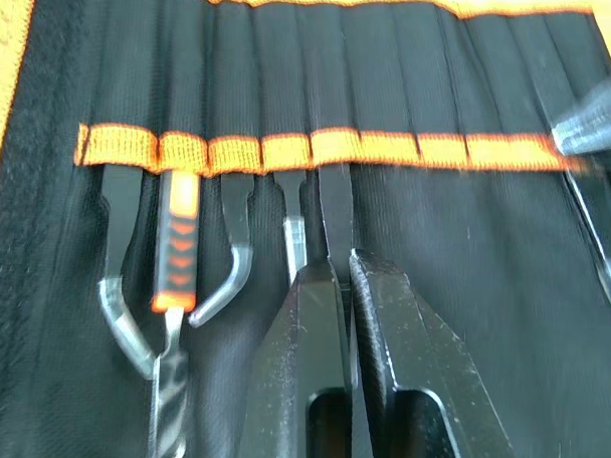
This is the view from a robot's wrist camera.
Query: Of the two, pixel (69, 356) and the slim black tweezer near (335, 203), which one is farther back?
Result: slim black tweezer near (335, 203)
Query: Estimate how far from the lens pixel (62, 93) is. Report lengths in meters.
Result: 0.108
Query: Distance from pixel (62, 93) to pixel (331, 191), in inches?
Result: 3.1
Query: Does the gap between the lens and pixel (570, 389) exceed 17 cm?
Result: no
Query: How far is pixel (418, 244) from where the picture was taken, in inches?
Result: 4.5
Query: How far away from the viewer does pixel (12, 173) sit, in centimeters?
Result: 9.7
